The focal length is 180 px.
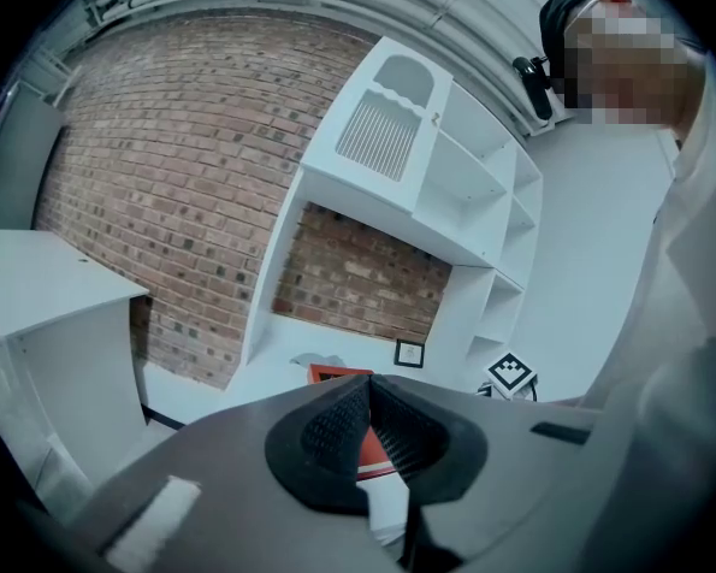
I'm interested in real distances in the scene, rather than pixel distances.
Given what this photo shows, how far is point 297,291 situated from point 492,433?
71.8 cm

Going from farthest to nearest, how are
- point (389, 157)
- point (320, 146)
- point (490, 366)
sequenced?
point (389, 157) → point (320, 146) → point (490, 366)

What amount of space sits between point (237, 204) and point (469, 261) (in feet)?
3.011

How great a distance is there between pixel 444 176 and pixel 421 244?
312mm

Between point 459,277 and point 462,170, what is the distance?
433 mm

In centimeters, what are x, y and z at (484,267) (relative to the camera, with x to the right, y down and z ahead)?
(48.0, -7.1, 61.0)

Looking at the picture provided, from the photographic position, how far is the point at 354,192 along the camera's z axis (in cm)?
42.6

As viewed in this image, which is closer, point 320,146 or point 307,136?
point 320,146

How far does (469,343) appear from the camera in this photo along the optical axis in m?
0.587

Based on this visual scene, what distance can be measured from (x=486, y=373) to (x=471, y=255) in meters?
0.454

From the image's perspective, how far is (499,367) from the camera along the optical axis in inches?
8.92

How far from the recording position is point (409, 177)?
41.6cm

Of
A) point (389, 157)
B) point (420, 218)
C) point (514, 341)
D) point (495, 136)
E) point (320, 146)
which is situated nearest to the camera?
point (320, 146)

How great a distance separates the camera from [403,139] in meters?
0.401

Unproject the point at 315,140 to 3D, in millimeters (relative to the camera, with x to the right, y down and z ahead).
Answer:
(-99, -335, 349)

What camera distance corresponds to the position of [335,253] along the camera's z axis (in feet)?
2.342

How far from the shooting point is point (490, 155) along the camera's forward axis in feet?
2.111

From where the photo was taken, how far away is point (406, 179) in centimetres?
41.5

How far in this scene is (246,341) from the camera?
395 millimetres

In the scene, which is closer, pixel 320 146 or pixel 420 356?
pixel 320 146

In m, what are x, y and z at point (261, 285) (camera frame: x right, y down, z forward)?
(-0.217, -0.001, 0.388)

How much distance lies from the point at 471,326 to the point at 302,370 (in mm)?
593
